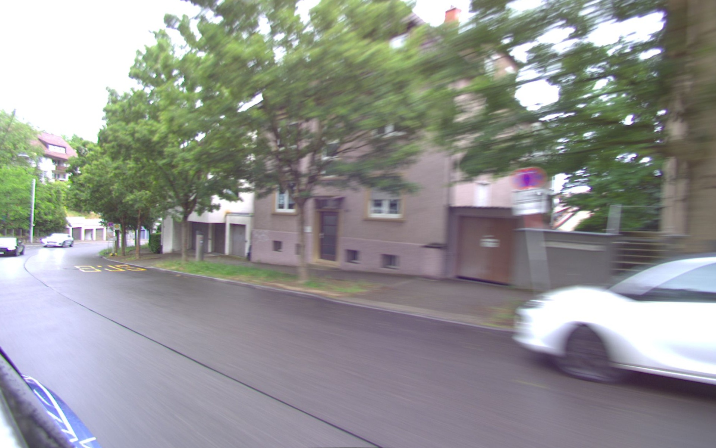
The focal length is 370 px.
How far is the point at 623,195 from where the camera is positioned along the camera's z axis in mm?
16745

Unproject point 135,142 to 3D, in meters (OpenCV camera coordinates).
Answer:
(-9.85, -3.55, 16.92)

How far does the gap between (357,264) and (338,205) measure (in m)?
2.58

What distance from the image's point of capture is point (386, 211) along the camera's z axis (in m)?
14.3

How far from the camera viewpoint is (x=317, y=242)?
54.9 ft

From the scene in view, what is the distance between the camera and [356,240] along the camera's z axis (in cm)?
1515

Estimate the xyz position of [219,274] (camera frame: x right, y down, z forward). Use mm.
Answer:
(-5096, 1951, 14286)

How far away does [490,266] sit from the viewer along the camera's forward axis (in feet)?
39.1

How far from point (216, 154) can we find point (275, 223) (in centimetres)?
631

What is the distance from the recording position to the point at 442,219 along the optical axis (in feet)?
41.4

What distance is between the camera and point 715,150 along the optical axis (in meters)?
5.44

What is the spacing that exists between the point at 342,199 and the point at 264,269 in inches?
186

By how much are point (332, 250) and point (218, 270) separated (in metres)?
6.14

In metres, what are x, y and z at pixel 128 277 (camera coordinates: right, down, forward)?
(-8.71, 2.06, 14.45)

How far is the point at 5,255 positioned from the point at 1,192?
2745 centimetres

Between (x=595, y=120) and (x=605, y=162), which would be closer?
(x=595, y=120)

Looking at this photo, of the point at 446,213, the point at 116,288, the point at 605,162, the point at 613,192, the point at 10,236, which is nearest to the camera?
the point at 605,162

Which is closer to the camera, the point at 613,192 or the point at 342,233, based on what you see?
the point at 342,233

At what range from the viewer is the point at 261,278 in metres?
13.2

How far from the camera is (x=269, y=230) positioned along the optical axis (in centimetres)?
1902

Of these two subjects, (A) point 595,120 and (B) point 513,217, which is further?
(B) point 513,217

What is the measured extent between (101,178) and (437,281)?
23573 mm

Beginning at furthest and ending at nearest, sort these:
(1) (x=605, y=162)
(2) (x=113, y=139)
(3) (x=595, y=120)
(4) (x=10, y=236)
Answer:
(4) (x=10, y=236) > (2) (x=113, y=139) > (1) (x=605, y=162) > (3) (x=595, y=120)
